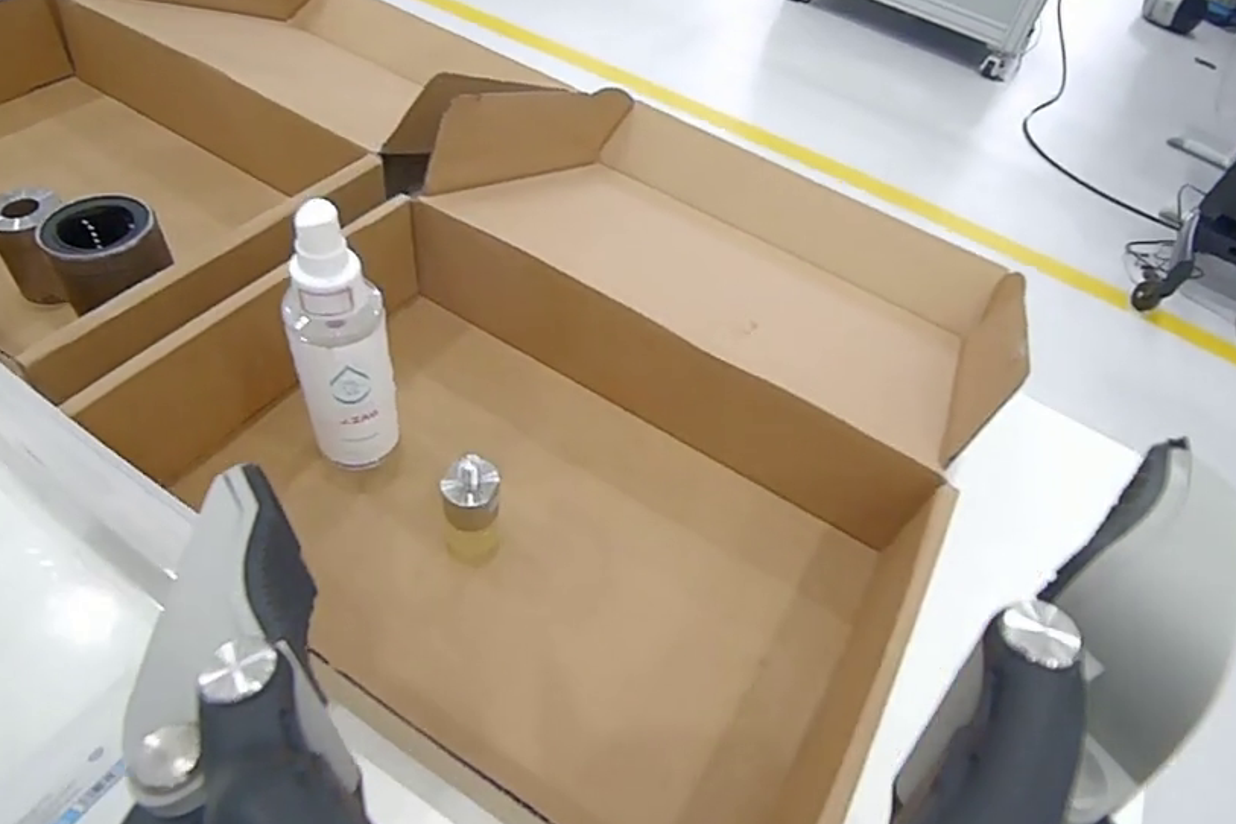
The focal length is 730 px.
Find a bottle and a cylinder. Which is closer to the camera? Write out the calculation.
Bottle: at (339, 361), depth ≈ 30.2 cm
Cylinder: at (14, 240), depth ≈ 35.7 cm
Compare the depths: 30.2 < 35.7
Closer: bottle
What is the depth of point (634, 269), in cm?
41.2
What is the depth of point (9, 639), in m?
0.284
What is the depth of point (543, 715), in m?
0.302
